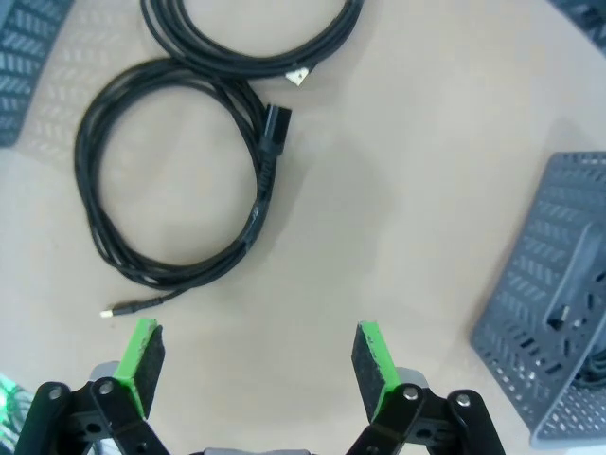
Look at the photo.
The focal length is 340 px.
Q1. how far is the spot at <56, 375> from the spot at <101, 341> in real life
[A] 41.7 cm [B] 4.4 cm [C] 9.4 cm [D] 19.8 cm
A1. C

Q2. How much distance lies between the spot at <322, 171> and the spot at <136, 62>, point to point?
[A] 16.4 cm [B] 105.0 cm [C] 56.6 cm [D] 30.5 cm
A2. A

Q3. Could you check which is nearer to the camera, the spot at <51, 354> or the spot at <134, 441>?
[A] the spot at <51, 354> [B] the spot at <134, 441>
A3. B

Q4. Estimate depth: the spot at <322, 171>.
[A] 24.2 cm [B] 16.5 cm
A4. A

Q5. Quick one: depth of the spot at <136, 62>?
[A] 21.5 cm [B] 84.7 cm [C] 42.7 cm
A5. A

